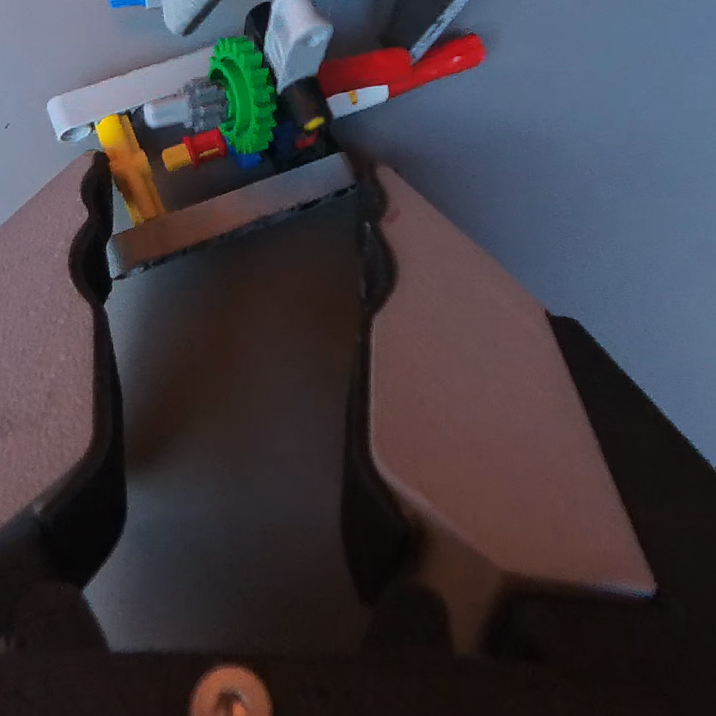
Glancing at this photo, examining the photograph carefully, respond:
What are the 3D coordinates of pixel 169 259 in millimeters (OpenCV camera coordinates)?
(-40, -21, 138)

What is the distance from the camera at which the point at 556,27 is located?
0.16 m

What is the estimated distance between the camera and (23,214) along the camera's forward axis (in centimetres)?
10.3

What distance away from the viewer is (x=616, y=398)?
8.9 cm

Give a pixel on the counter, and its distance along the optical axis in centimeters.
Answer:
(663, 209), 16.7 centimeters

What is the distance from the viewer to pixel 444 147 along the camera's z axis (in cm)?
15.7

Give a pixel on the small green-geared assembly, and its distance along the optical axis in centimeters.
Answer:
(239, 94), 11.7 centimeters

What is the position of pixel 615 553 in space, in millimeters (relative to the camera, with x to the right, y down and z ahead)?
(23, 17, 74)

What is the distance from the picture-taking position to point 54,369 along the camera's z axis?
0.08 m

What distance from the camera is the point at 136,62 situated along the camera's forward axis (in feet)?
0.47

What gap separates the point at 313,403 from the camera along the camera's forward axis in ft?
0.48

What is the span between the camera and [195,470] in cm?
14.2
